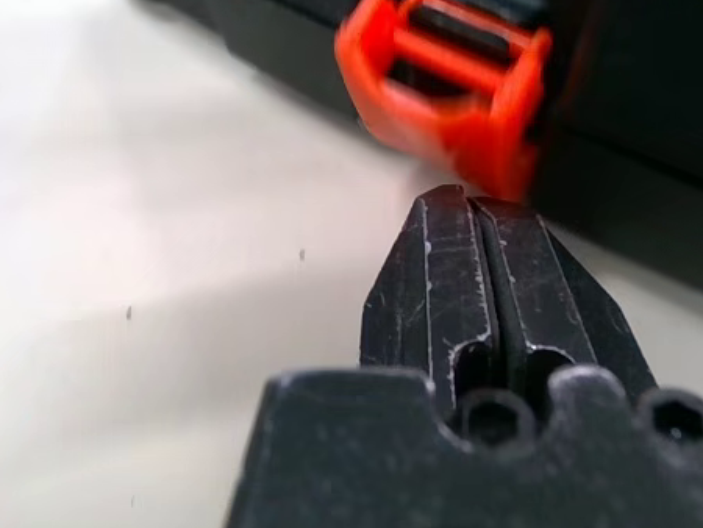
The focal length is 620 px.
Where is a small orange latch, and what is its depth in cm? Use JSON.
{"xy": [447, 77], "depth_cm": 8.6}
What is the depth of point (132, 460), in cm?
8.3
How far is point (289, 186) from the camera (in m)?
0.11
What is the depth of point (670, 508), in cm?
4.0
